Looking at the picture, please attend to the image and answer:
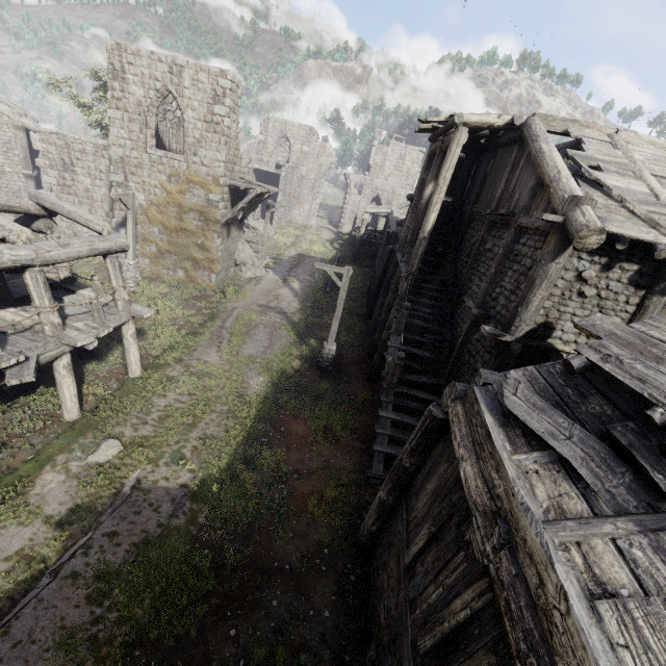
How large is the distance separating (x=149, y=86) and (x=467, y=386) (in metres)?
20.7

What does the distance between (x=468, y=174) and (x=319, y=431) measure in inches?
531

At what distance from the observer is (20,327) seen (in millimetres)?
8922

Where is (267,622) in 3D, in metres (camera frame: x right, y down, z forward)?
(-1.27, 5.65, 6.49)

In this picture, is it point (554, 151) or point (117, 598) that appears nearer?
point (117, 598)

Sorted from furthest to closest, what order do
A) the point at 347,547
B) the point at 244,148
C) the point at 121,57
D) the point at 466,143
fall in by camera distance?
1. the point at 244,148
2. the point at 121,57
3. the point at 466,143
4. the point at 347,547

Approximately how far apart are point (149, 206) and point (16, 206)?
1014cm

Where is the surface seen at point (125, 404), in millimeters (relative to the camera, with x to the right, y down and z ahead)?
(-6692, 2298, 10734)

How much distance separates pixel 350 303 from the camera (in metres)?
22.6

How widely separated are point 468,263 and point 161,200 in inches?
659

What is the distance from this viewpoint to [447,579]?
4203 millimetres

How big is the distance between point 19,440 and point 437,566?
35.5 feet

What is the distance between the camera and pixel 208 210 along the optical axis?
1895 cm

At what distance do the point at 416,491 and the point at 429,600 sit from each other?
1812 mm

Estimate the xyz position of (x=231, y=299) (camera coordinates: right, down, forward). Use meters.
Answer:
(-6.07, -2.02, 19.91)

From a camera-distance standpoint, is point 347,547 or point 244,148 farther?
point 244,148

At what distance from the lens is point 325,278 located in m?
27.1

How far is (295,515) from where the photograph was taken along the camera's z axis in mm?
8625

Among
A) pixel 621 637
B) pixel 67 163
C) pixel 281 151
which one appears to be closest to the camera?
pixel 621 637

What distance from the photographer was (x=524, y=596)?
2.87 metres

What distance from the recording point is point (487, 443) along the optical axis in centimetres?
421

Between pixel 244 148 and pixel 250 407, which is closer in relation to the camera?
pixel 250 407

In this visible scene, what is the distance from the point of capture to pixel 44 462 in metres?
8.39
